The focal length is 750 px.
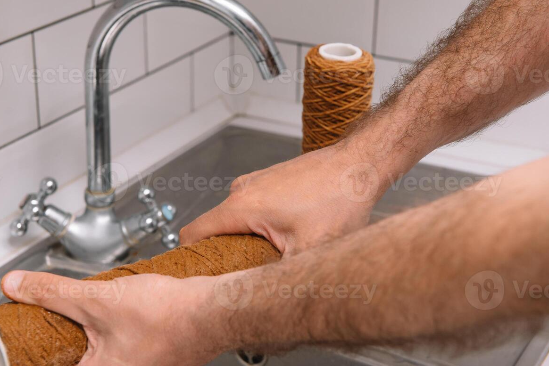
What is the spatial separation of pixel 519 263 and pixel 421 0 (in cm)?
73

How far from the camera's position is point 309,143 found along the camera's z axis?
2.76ft

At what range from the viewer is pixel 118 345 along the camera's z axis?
50cm

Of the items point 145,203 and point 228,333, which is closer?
point 228,333

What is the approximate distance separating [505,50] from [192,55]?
1.77 ft

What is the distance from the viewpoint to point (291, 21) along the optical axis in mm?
1101

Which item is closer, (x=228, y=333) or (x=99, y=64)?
(x=228, y=333)

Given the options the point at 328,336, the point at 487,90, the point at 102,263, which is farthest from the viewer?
the point at 102,263

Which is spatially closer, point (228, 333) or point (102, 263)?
point (228, 333)

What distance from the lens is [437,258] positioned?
380mm

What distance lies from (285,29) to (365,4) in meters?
0.13

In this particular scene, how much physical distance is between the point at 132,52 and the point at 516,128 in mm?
531

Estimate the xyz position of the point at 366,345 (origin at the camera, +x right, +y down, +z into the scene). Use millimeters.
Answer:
(53, 93, 425)

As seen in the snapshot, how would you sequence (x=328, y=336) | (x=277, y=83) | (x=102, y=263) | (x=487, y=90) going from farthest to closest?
(x=277, y=83)
(x=102, y=263)
(x=487, y=90)
(x=328, y=336)

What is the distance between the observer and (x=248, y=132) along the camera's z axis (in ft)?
3.65

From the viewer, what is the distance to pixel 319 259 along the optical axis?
1.46ft

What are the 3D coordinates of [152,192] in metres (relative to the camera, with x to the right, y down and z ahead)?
(-0.13, 0.01, 0.83)

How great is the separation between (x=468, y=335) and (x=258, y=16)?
81cm

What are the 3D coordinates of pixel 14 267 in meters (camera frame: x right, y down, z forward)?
(-0.27, 0.09, 0.77)

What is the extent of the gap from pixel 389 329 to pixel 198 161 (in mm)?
665

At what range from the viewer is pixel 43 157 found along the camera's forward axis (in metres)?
0.84

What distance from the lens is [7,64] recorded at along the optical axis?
29.7 inches

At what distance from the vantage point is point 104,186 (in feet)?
2.64
